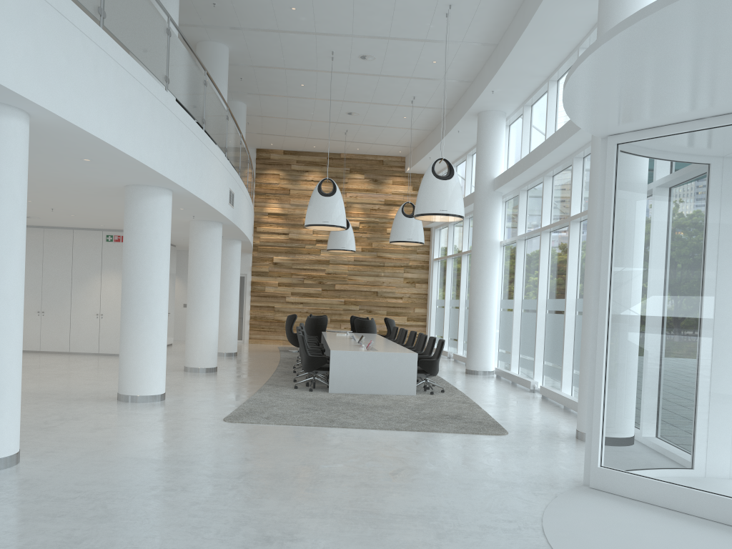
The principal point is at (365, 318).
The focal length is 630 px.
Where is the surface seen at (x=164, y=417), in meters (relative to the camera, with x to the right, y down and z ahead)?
(-2.58, 1.26, 8.08)

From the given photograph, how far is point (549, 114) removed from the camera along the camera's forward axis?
12406mm

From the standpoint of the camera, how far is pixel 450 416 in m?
8.97

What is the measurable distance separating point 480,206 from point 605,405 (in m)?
9.81

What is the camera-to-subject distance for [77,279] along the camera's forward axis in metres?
15.5

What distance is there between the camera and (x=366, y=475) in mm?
5772

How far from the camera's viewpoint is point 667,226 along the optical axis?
5209 millimetres

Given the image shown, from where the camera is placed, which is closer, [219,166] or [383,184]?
[219,166]

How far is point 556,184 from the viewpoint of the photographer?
12.2 meters

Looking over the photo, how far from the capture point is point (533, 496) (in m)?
5.33

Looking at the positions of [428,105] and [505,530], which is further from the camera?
[428,105]

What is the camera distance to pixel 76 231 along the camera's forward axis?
609 inches

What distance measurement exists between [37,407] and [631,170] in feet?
25.0

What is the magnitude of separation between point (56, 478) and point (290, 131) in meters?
15.7

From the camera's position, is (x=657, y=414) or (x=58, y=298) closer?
(x=657, y=414)

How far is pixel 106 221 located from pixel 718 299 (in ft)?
40.6

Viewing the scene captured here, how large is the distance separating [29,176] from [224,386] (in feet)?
14.7

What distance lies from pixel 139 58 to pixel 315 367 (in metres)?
5.52

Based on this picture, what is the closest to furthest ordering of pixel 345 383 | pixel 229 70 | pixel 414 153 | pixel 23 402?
pixel 23 402 < pixel 345 383 < pixel 229 70 < pixel 414 153

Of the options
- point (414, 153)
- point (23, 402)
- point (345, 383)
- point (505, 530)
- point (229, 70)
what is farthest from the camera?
point (414, 153)

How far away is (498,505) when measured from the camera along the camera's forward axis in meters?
5.04

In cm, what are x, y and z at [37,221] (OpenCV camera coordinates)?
(-754, -221, 1455)

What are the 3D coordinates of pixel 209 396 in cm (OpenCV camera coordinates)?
(-246, 122, 992)
